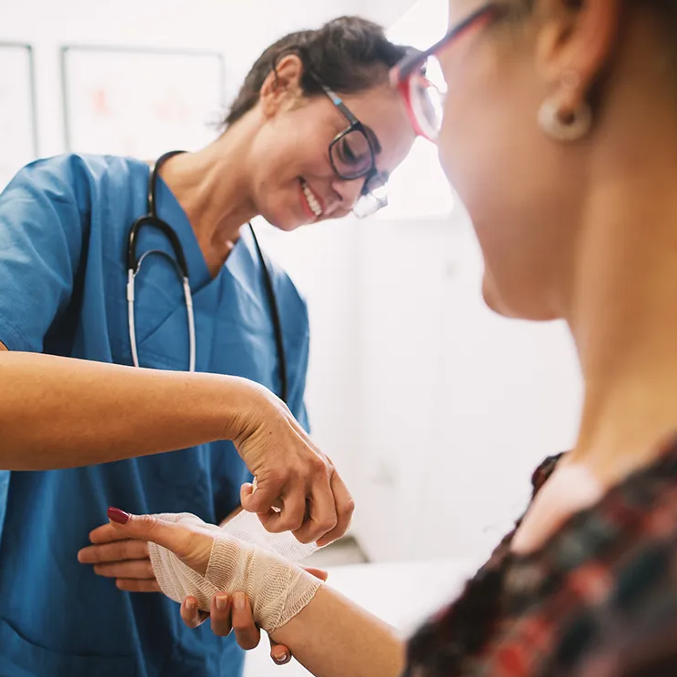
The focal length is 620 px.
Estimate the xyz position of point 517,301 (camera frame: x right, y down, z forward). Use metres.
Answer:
(0.12, -0.03, 0.42)

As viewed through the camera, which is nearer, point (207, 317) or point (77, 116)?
point (207, 317)

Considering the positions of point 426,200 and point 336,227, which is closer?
point 426,200

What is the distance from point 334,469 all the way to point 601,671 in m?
0.60

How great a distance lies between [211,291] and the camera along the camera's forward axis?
103 cm

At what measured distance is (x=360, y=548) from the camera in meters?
2.95

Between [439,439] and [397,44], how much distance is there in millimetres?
1291

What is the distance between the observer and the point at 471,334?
1767mm

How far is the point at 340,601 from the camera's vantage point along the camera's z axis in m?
0.83

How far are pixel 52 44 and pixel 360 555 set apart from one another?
251 cm

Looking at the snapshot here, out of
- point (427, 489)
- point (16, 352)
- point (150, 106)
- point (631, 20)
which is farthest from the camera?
point (150, 106)

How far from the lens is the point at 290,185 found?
1.05 metres

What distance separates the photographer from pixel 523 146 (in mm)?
359

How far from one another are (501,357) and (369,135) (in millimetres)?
769

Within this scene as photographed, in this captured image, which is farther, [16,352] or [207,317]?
[207,317]

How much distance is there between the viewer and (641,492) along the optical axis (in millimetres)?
278

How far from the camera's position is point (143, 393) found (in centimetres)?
65

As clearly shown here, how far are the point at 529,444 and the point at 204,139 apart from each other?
1.83 meters

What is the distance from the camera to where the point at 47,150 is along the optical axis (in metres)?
2.42

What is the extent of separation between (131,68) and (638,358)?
256 cm

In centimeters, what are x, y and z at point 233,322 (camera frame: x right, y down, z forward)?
(-18, -3, 104)

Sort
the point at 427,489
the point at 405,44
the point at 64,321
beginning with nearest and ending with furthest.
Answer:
the point at 64,321
the point at 405,44
the point at 427,489

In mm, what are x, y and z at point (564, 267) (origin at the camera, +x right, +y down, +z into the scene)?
(139, -44, 382)
